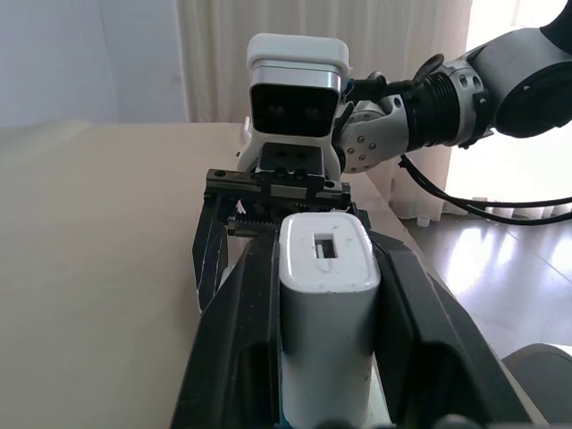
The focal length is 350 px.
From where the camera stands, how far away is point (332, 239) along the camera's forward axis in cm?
8.6

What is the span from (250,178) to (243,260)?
4.05 inches

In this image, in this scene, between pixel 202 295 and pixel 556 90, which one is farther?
pixel 556 90

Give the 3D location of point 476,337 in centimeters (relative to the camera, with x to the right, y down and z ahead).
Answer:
(3.3, 2.1, 6.1)

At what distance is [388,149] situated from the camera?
0.855ft

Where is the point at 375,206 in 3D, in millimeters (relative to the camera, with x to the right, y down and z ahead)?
(85, -10, 340)

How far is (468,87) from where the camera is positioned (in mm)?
241

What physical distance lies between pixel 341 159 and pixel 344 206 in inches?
2.89

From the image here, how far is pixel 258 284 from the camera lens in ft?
0.23

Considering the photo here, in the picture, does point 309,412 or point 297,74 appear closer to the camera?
point 309,412

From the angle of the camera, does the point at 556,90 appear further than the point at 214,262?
Yes

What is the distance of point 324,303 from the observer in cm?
7.1

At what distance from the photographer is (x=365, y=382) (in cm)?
8.3

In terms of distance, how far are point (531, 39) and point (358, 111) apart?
117 mm

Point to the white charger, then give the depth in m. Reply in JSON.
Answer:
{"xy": [325, 304], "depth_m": 0.071}

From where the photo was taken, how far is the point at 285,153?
7.05 inches

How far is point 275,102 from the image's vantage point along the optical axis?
0.15m
